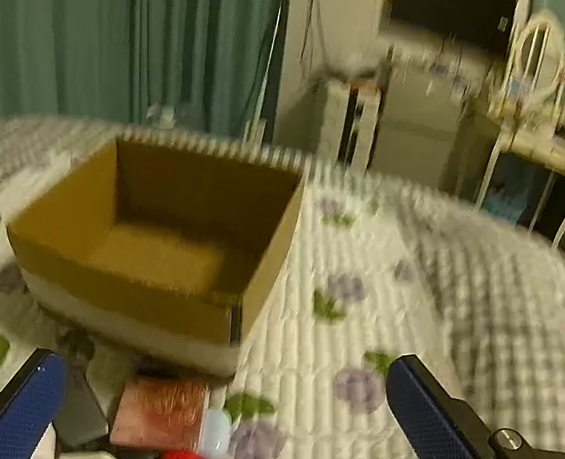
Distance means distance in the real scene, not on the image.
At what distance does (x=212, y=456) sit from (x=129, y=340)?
11.3 centimetres

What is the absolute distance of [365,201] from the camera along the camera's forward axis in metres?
0.56

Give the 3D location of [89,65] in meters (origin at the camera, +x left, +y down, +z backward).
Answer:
(0.913, -0.816, -1.594)

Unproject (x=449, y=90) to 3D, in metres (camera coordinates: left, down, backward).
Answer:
(-0.817, -0.661, -1.651)

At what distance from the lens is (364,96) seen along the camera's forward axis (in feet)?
5.43

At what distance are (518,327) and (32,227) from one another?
44.3 cm

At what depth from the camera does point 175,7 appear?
189.3cm

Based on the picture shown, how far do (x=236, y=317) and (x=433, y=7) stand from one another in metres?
2.10

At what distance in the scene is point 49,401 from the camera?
0.08m

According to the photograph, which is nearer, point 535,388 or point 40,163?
point 535,388

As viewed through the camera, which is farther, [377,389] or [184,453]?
[377,389]

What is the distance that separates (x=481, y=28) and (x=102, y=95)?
6.871ft

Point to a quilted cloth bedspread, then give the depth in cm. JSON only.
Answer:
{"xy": [353, 448], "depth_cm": 25.8}

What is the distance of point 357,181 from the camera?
616mm

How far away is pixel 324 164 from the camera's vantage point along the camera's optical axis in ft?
2.14

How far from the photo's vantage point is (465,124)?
1926mm

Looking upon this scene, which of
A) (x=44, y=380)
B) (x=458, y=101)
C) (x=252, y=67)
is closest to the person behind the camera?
(x=44, y=380)

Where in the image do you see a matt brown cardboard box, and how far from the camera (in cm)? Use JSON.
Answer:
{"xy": [160, 253], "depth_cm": 40.6}

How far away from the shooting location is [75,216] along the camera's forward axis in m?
0.35
